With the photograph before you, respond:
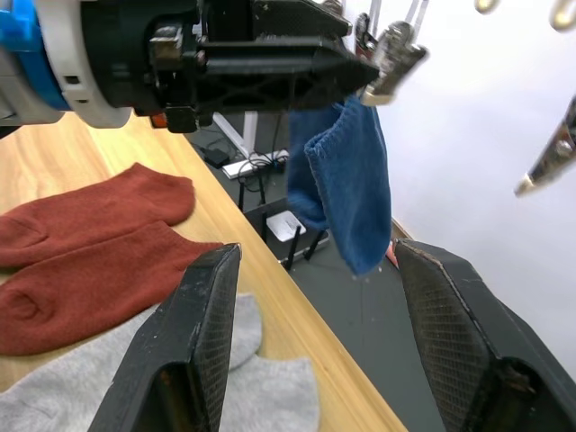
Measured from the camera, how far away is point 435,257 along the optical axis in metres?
0.08

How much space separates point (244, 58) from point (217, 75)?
0.01m

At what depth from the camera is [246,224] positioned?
0.38 metres

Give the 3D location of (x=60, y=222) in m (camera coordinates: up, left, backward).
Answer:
(-0.007, 0.217, -0.329)

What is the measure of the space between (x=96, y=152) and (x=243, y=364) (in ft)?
1.02

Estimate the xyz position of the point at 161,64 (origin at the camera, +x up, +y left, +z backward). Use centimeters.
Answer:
(5.3, 4.5, -12.3)

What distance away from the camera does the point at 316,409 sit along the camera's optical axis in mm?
261

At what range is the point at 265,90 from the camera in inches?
5.18

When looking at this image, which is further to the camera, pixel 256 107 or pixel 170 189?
pixel 170 189

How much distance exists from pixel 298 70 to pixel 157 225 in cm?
26.7

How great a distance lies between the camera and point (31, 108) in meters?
0.14

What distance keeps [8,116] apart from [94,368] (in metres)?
0.19

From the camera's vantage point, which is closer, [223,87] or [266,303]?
[223,87]

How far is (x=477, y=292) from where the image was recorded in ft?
0.22

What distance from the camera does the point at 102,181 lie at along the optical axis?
0.38 meters

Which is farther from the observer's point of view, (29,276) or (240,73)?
(29,276)

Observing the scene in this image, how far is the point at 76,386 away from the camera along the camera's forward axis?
0.24 meters
